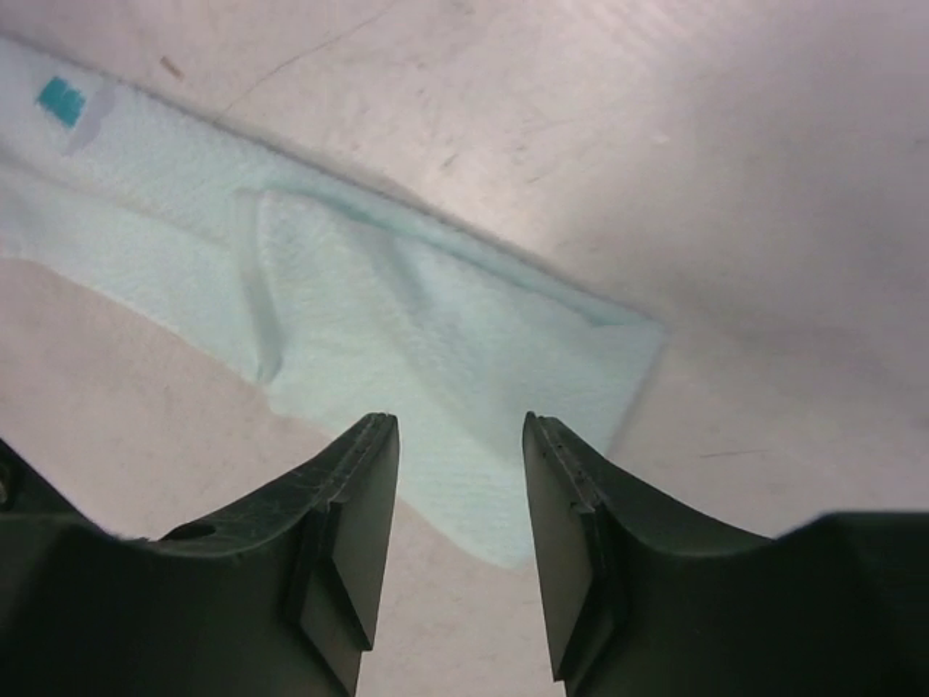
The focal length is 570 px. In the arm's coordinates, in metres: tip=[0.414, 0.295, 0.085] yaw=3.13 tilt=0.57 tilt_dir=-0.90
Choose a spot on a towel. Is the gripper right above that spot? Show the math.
Towel: pixel (337, 296)
Spot straight below the gripper: (530, 315)
Error right in the image: about -0.086 m
Error up in the image: about -0.006 m, after correcting for the viewing angle (in raw pixels, the point is above the landing spot)
Image right, in the arm's axes = (cos(yaw), sin(yaw)) = (cos(3.13), sin(3.13)) = (-1.000, 0.012)
Image up, in the arm's axes = (-sin(yaw), cos(yaw)) = (-0.012, -1.000)
Move = error right * image right + error up * image up = -0.086 * (-1.000, 0.012) + (-0.006) * (-0.012, -1.000) = (0.086, 0.005) m
New position = tip + move = (0.414, 0.295) + (0.086, 0.005) = (0.500, 0.300) m
Length of the move = sqrt(0.086^2 + 0.005^2) = 0.086 m
Lined up (within 0.02 m)? 0.086 >= 0.02, so no
